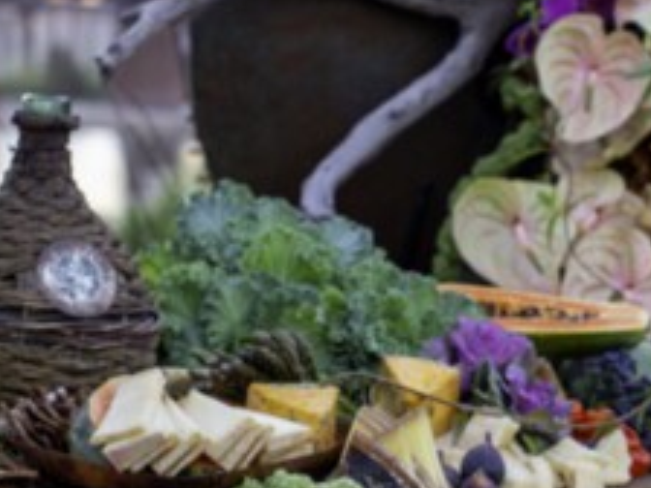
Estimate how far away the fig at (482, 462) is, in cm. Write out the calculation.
Edge pixels: (489, 437), (489, 479)
Real size ≈ 3.5 cm
Size in pixels = 479 − 437 = 42 px
Focal length ≈ 2340 px
Distance = focal length × real size ÷ size in pixels = 2340 × 3.5 ÷ 42 = 195.0 cm
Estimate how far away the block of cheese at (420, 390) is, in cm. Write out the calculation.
Edge pixels: (381, 386), (461, 386)
Real size ≈ 7.0 cm
Size in pixels = 461 − 381 = 80 px
Distance = focal length × real size ÷ size in pixels = 2340 × 7.0 ÷ 80 = 204.8 cm
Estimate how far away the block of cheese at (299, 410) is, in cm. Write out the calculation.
Edge pixels: (247, 408), (340, 408)
Real size ≈ 7.5 cm
Size in pixels = 340 − 247 = 93 px
Distance = focal length × real size ÷ size in pixels = 2340 × 7.5 ÷ 93 = 188.7 cm
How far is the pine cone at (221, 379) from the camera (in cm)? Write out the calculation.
Edge pixels: (192, 376), (251, 376)
Real size ≈ 5.2 cm
Size in pixels = 251 − 192 = 59 px
Distance = focal length × real size ÷ size in pixels = 2340 × 5.2 ÷ 59 = 206.2 cm
